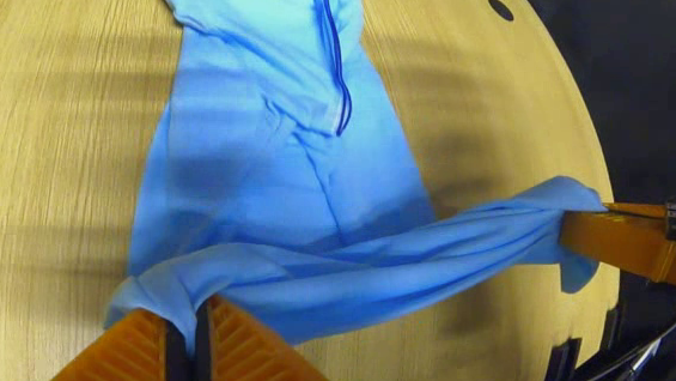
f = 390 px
What's the camera's distance to the light blue shirt near 279,151 (centimeters)?
Answer: 30.1 cm
is the surface at 11,205 behind the surface at 142,128 depth-wise
Answer: no
Does the camera see the surface at 302,228 from a shorter distance than the surface at 96,241?
Answer: no
Estimate how far from the lens the surface at 42,180 is. Give it in centimeters.
Answer: 21.9 cm
Which has the lower depth value, the surface at 25,150 or the surface at 442,60?
Answer: the surface at 25,150
